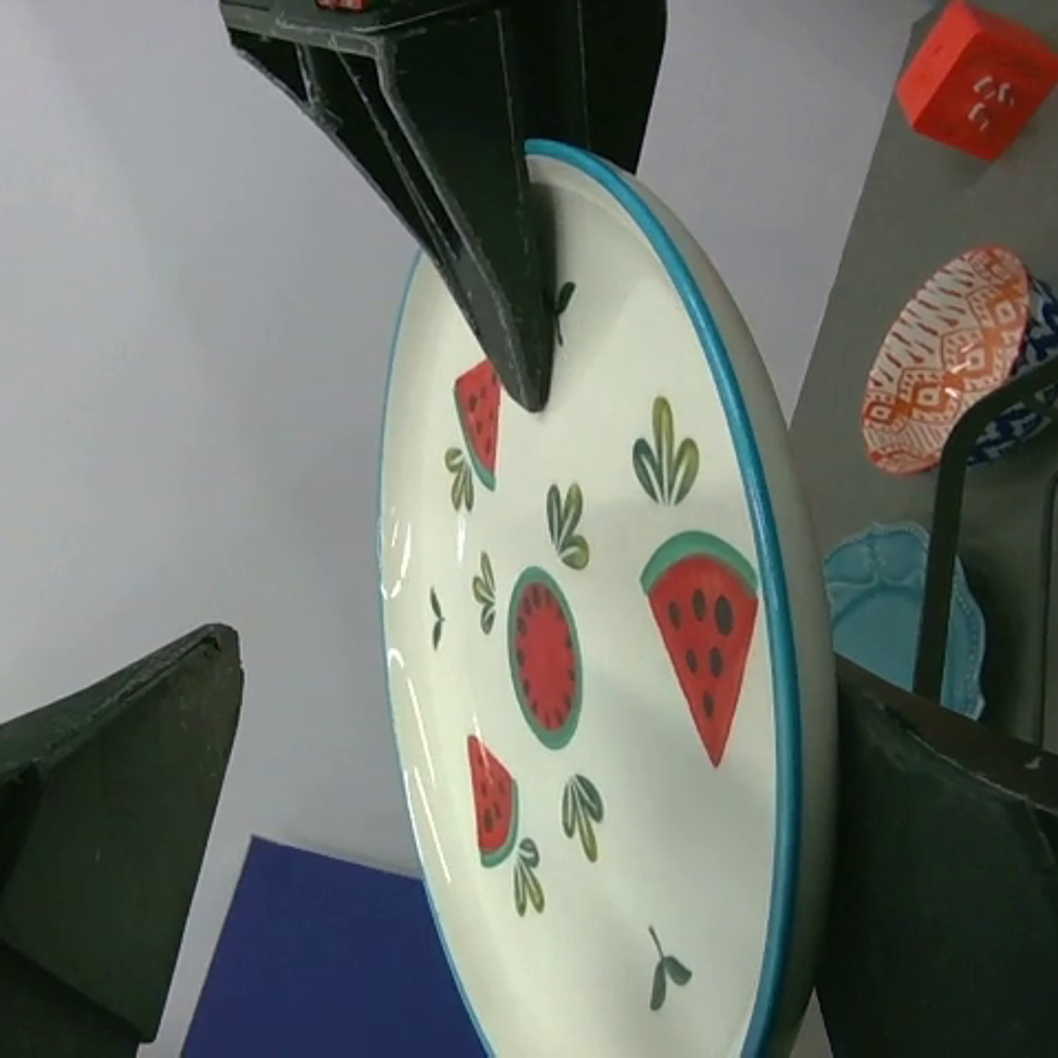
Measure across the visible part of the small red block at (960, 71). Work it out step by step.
True size ≈ 8.1 cm
Endpoints: (921, 45), (1031, 118)
Size in the image = √((1031 − 921)² + (118 − 45)²) = 132 px
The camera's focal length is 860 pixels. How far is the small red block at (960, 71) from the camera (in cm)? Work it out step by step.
Depth = focal length × true size ÷ size in the image = 860 × 8.1 ÷ 132 = 52.8 cm
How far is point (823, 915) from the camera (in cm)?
10.4
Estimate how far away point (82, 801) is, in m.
0.094
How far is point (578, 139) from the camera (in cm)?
16.2
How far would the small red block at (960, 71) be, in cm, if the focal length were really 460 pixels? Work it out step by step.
Depth = focal length × true size ÷ size in the image = 460 × 8.1 ÷ 132 = 28.2 cm
